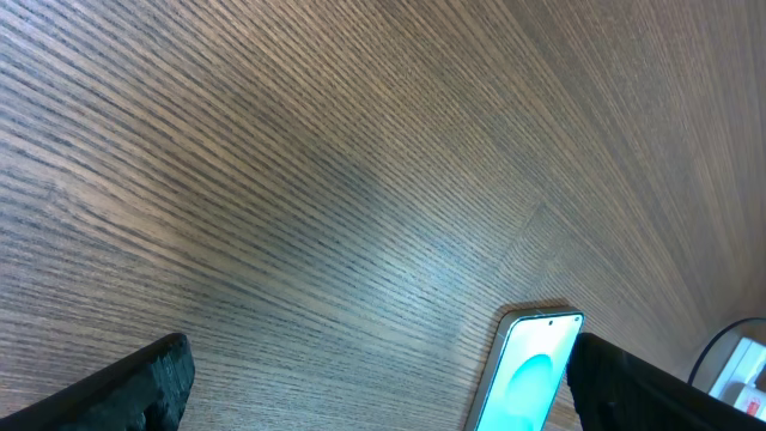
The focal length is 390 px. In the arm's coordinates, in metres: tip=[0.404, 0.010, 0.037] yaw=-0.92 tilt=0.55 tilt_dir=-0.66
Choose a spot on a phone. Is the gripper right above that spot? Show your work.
Phone: pixel (535, 337)
Where the gripper would land: (306, 270)
Error right in the image ≈ 0.127 m
Error up in the image ≈ -0.069 m
Image right, in the arm's axes = (cos(yaw), sin(yaw)) = (cos(-0.92), sin(-0.92)) = (0.606, -0.796)
Image up, in the arm's axes = (-sin(yaw), cos(yaw)) = (0.796, 0.606)
Move = error right × image right + error up × image up = 0.127 × (0.606, -0.796) + (-0.069) × (0.796, 0.606) = (0.022, -0.143) m
New position = tip + move = (0.404, 0.010) + (0.022, -0.143) = (0.426, -0.133) m
Distance to move = √(0.022² + (-0.143)²) = 0.145 m
Lined up (within 0.02 m)? 0.145 ≥ 0.02, so no
